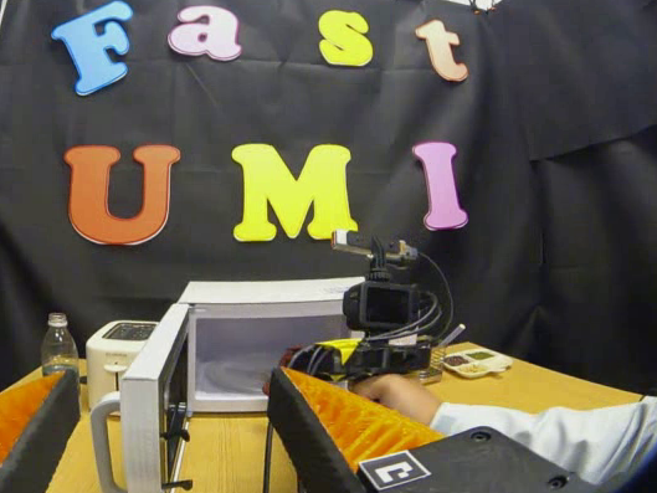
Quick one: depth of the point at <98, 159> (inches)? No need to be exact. approximately 34 inches
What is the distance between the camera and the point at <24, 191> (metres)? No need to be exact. approximately 0.77 metres
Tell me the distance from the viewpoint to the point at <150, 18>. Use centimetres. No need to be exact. approximately 94 centimetres
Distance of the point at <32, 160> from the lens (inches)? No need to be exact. approximately 31 inches
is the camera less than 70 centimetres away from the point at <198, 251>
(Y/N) N
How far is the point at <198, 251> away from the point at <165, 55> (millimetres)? approximately 658 millimetres
